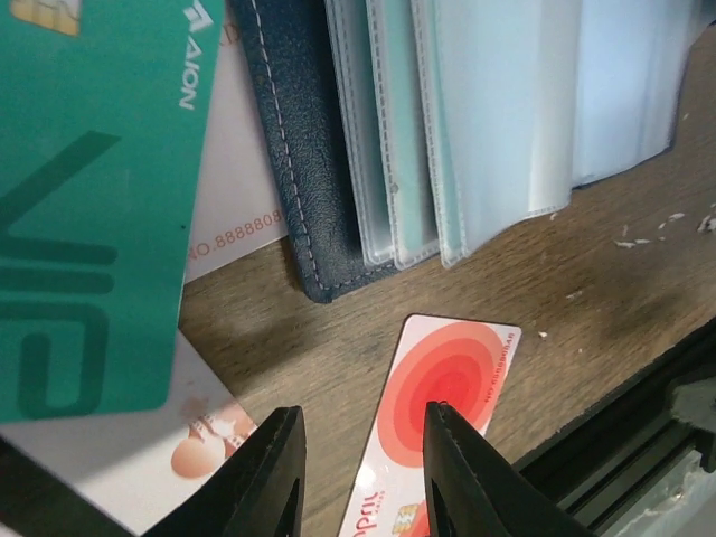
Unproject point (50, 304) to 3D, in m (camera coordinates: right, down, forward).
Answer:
(-0.057, 0.006, 0.079)

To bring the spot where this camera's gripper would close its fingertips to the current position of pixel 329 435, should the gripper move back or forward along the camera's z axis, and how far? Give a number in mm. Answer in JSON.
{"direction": "forward", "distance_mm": 30}

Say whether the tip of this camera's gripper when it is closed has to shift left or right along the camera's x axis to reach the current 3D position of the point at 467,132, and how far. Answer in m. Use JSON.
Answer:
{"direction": "right", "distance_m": 0.021}

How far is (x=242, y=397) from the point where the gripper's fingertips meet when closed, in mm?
33

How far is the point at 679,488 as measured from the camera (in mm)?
282

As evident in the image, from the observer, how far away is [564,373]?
0.183 metres

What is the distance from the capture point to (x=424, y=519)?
0.161m

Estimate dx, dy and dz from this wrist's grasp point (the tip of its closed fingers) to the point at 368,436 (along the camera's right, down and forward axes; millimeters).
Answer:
(1, 15, 38)

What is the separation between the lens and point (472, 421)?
0.158 metres

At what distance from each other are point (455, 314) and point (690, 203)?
0.464ft

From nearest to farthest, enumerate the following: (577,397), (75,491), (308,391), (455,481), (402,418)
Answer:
(455,481)
(75,491)
(308,391)
(402,418)
(577,397)

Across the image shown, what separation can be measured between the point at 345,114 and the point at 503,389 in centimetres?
12.2

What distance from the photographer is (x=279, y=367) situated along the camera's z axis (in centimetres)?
11.0

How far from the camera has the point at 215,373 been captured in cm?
10.2

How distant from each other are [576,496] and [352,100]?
0.225 meters

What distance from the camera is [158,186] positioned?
8.3 centimetres

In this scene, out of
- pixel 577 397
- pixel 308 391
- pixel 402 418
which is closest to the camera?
pixel 308 391

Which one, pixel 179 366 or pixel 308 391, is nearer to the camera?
pixel 179 366

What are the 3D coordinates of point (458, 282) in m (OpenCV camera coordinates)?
(0.029, 0.003, 0.134)

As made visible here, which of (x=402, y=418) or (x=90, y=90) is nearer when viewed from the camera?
(x=90, y=90)

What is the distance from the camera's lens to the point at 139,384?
0.302 feet

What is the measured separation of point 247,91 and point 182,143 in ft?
0.055

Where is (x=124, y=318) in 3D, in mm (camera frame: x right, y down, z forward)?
(-47, 9, 87)

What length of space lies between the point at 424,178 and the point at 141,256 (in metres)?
0.058

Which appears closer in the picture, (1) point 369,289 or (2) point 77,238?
(2) point 77,238

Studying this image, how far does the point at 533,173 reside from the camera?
0.111 metres
